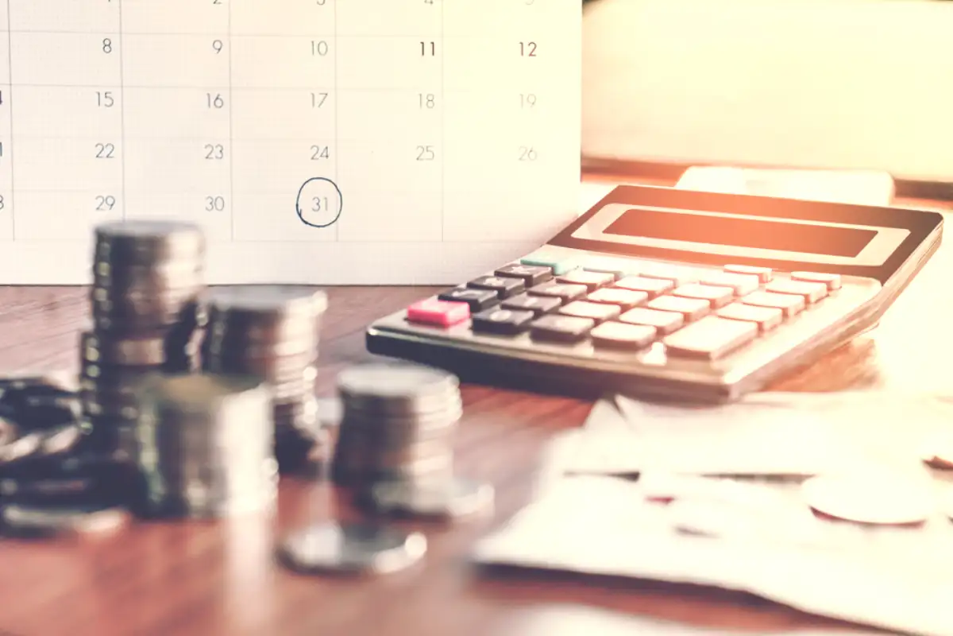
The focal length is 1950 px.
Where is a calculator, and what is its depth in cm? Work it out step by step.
Position in the image: (671, 295)
Edges: (371, 347), (933, 252)
Span in pixels = √((933 - 371)² + (347 - 252)²) = 570 px
Actual span ≈ 15.4 cm
Depth = focal length · actual span / span in pixels = 1950 · 15.4 / 570 = 52.7 cm
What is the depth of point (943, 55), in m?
0.761
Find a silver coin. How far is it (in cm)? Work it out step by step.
Position in the image: (351, 549)
Edges: (278, 549), (425, 548)
Span in pixels = √((425 - 278)² + (549 - 548)²) = 147 px
Actual span ≈ 2.9 cm
Depth = focal length · actual span / span in pixels = 1950 · 2.9 / 147 = 38.5 cm
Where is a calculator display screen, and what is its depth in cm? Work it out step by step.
Position in the image: (742, 233)
Edges: (611, 223), (868, 242)
Span in pixels = √((868 - 611)² + (242 - 223)²) = 258 px
Actual span ≈ 7.8 cm
Depth = focal length · actual span / span in pixels = 1950 · 7.8 / 258 = 59.0 cm
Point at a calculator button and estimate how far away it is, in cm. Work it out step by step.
Position in the image: (710, 338)
Edges: (665, 345), (757, 330)
Span in pixels = √((757 - 665)² + (345 - 330)²) = 93 px
Actual span ≈ 2.3 cm
Depth = focal length · actual span / span in pixels = 1950 · 2.3 / 93 = 48.2 cm
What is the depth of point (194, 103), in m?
0.618
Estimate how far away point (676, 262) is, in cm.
57.5
